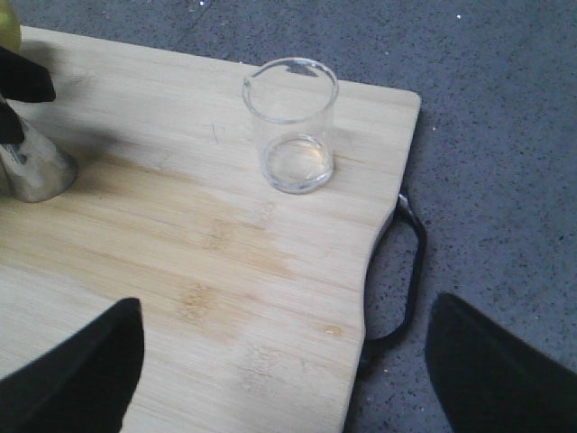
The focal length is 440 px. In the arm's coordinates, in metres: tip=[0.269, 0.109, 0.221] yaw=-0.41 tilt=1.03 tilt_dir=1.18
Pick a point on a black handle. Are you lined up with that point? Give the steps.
Black handle: at (373, 346)
Spot straight below the gripper: (302, 413)
Error right in the picture ≈ 0.034 m
Error up in the picture ≈ 0.029 m
Picture right, in the arm's axes = (cos(yaw), sin(yaw)) = (cos(-0.41), sin(-0.41)) = (0.917, -0.399)
Picture up, in the arm's axes = (-sin(yaw), cos(yaw)) = (0.399, 0.917)
Move = error right × picture right + error up × picture up = 0.034 × (0.917, -0.399) + 0.029 × (0.399, 0.917) = (0.043, 0.013) m
Target = tip + move = (0.269, 0.109) + (0.043, 0.013) = (0.312, 0.122) m
Distance to move = √(0.043² + 0.013²) = 0.045 m
Lined up (within 0.02 m)? 0.045 ≥ 0.02, so no
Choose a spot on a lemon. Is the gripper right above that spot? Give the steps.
Lemon: at (11, 38)
Spot straight below the gripper: (302, 413)
Error right in the picture ≈ -0.194 m
Error up in the picture ≈ 0.243 m
Picture right, in the arm's axes = (cos(yaw), sin(yaw)) = (cos(-0.41), sin(-0.41)) = (0.917, -0.399)
Picture up, in the arm's axes = (-sin(yaw), cos(yaw)) = (0.399, 0.917)
Move = error right × picture right + error up × picture up = -0.194 × (0.917, -0.399) + 0.243 × (0.399, 0.917) = (-0.081, 0.300) m
Target = tip + move = (0.269, 0.109) + (-0.081, 0.300) = (0.188, 0.409) m
Distance to move = √((-0.081)² + 0.300²) = 0.311 m
Lined up (within 0.02 m)? 0.311 ≥ 0.02, so no
